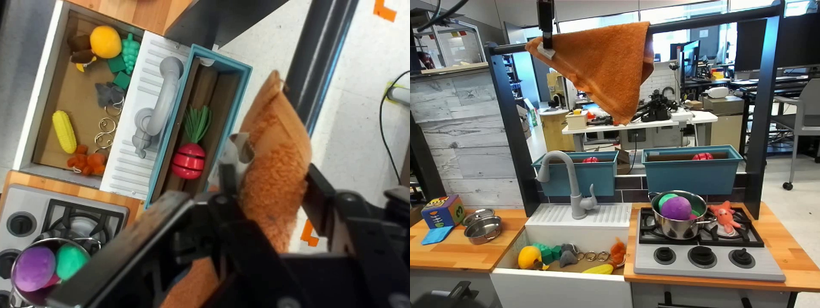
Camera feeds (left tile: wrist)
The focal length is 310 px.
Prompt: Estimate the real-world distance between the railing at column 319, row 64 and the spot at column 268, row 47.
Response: 122.2 centimeters.

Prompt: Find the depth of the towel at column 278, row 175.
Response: 14.8 centimeters.

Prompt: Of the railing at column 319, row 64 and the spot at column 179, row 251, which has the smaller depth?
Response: The spot at column 179, row 251.

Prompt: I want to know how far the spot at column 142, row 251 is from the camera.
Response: 9.4 centimeters.

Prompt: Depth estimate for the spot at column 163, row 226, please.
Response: 10.6 centimeters.

